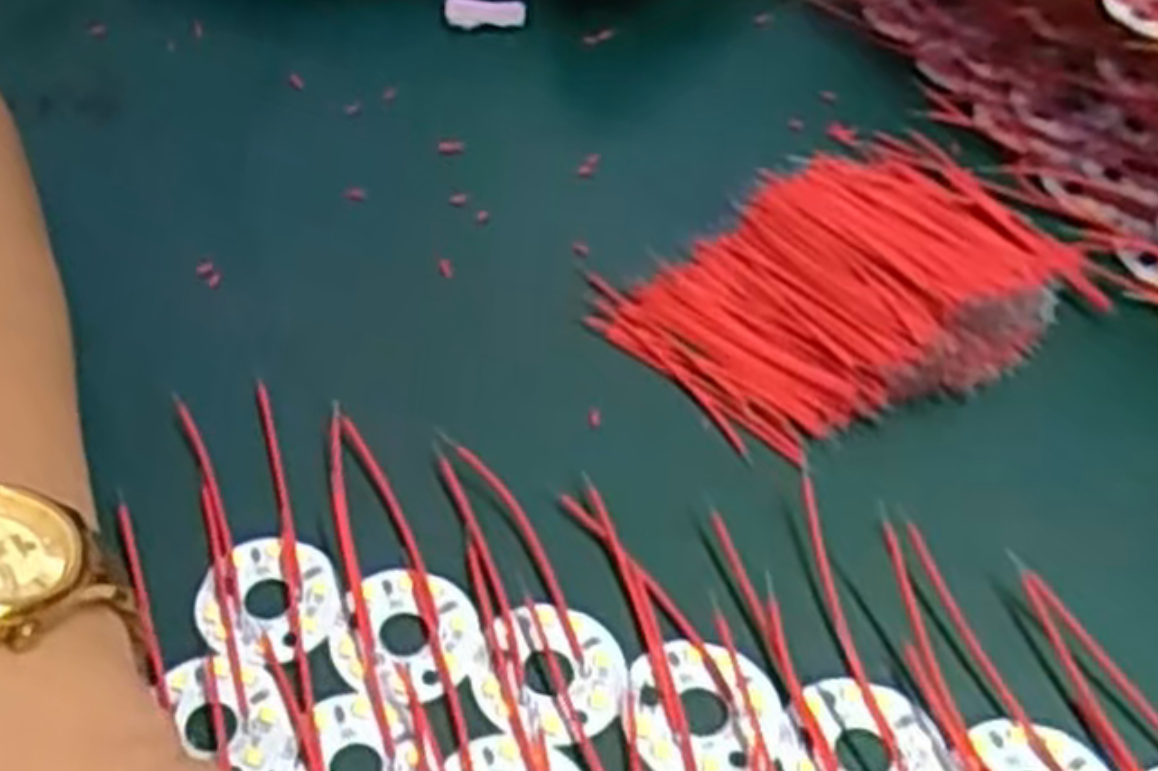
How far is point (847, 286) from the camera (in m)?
0.337
